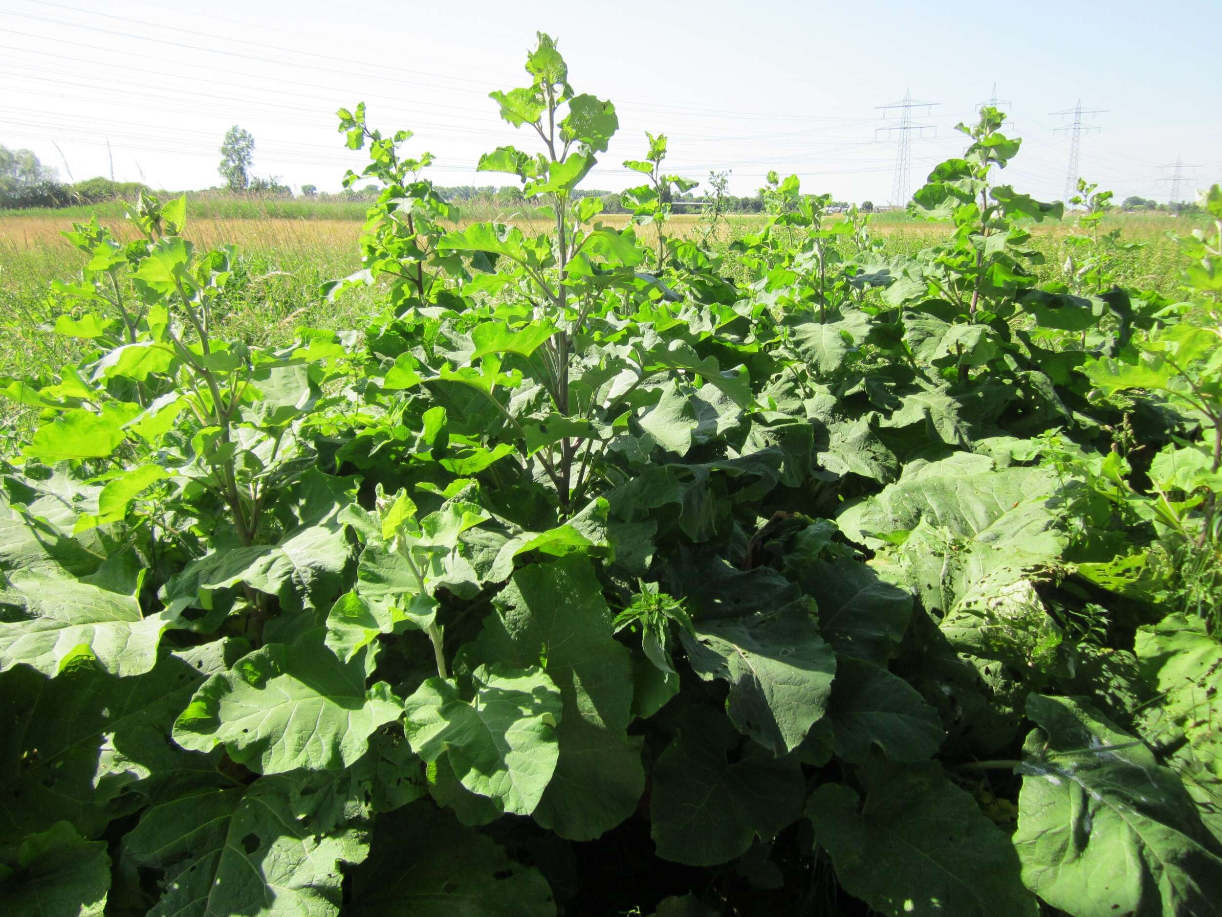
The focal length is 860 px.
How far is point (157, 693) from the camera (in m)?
1.14
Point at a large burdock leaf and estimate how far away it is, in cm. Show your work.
Position in the image: (585, 686)
Edge pixels: (541, 564), (605, 830)
Apparent span = √((605 - 541)² + (830 - 564)²) = 274 px
Physical span ≈ 36.0 cm
Distance = focal length × physical span / apparent span = 860 × 36.0 / 274 = 113.0 cm
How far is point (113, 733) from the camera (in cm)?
112.3
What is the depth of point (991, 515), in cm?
150.6
